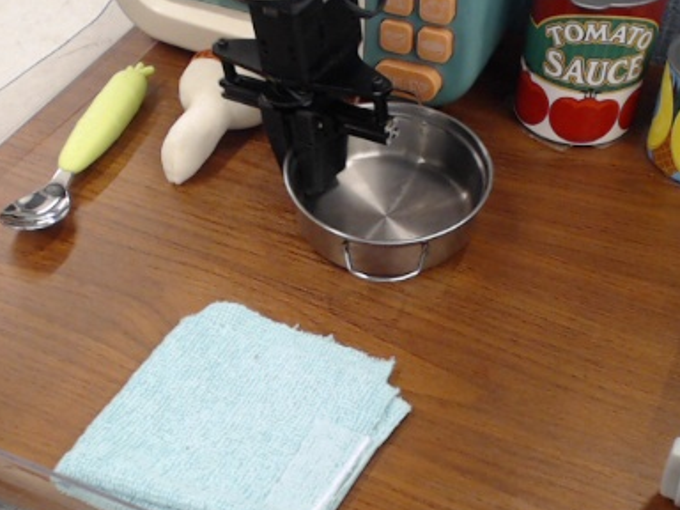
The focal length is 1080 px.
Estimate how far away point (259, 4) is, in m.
0.473
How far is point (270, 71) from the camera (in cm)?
49.7
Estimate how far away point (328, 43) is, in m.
0.489
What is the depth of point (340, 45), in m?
0.497
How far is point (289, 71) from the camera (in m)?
0.490
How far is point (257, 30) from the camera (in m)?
0.484
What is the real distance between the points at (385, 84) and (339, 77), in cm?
2.3
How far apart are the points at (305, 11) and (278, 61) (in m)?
0.030
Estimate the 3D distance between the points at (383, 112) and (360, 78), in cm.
1.8
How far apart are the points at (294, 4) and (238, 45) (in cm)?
6.4
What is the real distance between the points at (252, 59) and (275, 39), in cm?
2.9
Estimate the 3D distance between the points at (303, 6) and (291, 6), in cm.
0.6
